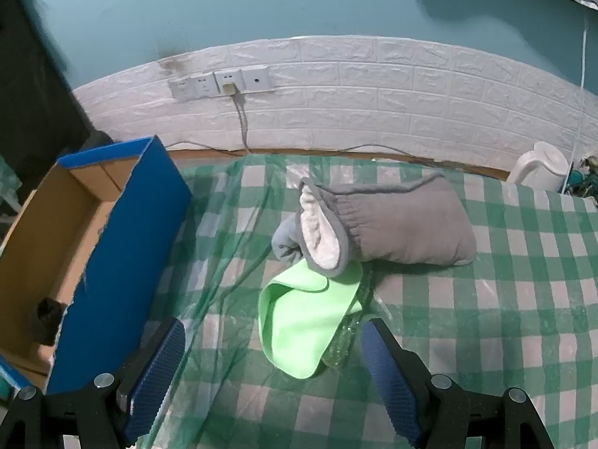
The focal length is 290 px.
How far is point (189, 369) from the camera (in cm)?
25.2
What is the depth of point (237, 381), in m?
0.250
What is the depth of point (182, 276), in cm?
31.6
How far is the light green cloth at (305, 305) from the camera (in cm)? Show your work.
True span ~ 7.6 cm
Endpoints: (271, 280), (336, 328)
Span in the image = sqrt((336 - 271)**2 + (328 - 280)**2) = 81 px
Depth = focal length * true span / span in the image = 290 * 7.6 / 81 = 27.2 cm
